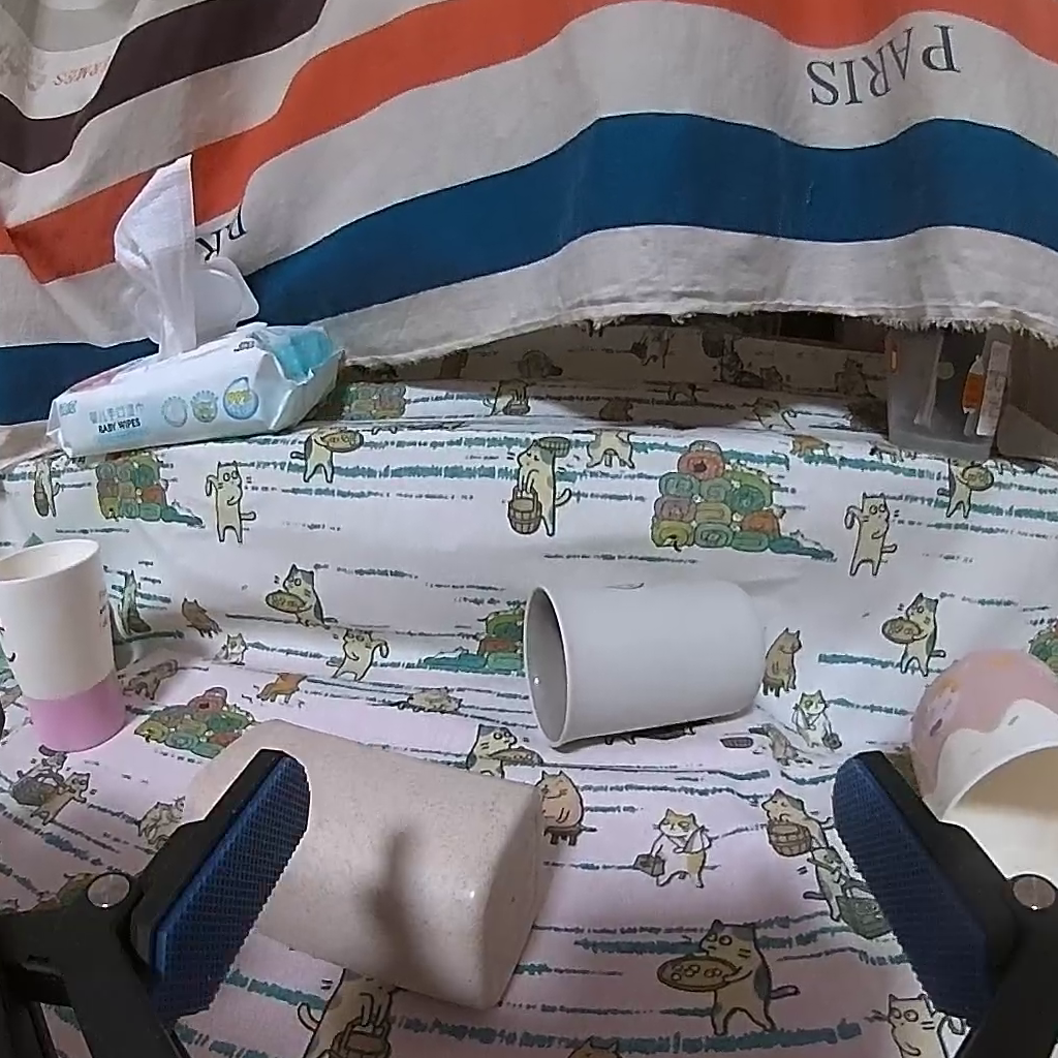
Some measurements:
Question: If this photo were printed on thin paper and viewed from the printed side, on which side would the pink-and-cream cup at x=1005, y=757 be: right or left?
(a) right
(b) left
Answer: a

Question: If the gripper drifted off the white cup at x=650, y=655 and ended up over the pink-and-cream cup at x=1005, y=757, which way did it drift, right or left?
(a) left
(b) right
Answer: b

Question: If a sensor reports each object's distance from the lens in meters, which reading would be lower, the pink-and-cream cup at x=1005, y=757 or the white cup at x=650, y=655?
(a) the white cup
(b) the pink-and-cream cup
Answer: b

